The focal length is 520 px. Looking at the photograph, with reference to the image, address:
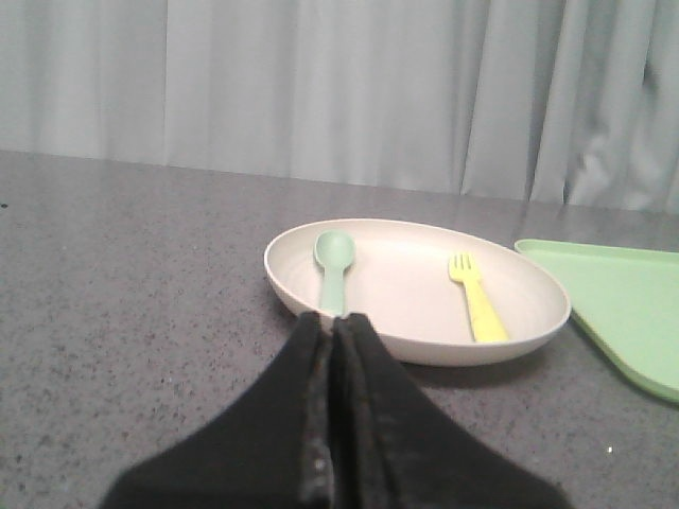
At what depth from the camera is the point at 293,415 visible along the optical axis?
75 millimetres

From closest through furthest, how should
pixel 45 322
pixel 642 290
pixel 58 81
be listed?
pixel 45 322
pixel 642 290
pixel 58 81

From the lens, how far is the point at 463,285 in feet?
1.42

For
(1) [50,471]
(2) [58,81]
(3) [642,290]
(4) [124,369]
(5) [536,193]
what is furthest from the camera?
(5) [536,193]

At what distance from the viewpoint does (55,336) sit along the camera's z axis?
311mm

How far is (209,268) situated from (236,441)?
373 mm

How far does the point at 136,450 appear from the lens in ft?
0.76

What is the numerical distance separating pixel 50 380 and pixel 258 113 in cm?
52.8

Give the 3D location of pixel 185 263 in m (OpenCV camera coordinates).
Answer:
(-0.130, 0.027, 0.435)

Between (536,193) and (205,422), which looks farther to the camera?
(536,193)

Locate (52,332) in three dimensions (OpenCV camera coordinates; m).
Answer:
(-0.173, 0.061, 0.316)

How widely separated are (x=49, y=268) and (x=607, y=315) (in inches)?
17.08

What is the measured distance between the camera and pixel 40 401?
256 mm

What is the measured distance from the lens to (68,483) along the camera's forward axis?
0.21m

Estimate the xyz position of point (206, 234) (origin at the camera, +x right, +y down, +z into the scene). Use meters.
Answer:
(-0.130, 0.004, 0.505)

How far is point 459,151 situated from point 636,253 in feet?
0.95

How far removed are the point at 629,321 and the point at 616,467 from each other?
18.5 centimetres

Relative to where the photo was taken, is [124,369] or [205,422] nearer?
[205,422]

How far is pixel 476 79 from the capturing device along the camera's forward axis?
73.5 cm

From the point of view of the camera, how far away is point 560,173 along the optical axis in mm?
784

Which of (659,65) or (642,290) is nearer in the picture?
(642,290)

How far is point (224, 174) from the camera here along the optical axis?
2.458ft

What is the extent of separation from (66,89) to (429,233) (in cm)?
55.3
